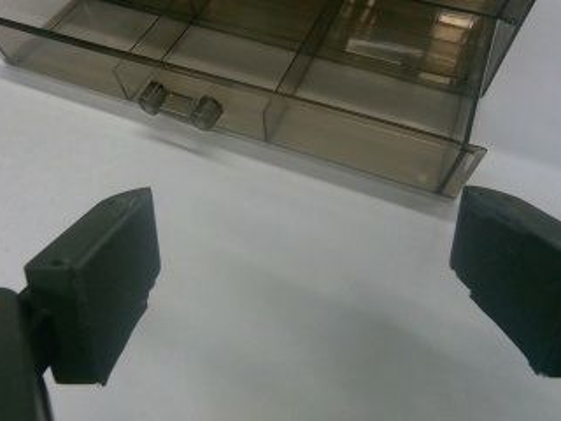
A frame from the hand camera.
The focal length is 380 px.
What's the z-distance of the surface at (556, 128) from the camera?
166 mm

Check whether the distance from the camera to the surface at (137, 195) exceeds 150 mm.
No

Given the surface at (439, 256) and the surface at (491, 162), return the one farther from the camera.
The surface at (491, 162)

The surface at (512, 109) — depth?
172 mm

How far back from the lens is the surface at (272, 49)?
193 mm

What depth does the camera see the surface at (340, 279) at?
132 mm

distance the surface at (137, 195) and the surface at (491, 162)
140 mm

